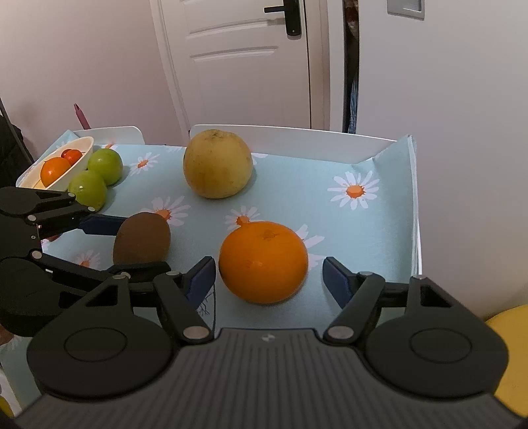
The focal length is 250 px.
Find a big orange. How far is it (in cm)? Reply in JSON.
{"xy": [263, 261], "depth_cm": 13.6}
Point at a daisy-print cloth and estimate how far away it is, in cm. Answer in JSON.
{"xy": [356, 215], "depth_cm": 21.4}
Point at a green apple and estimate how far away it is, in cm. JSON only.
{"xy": [105, 161], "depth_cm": 27.3}
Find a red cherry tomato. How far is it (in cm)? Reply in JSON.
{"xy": [72, 155], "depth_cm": 33.9}
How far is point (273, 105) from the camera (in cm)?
117.1
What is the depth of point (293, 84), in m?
1.061
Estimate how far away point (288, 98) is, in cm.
112.2
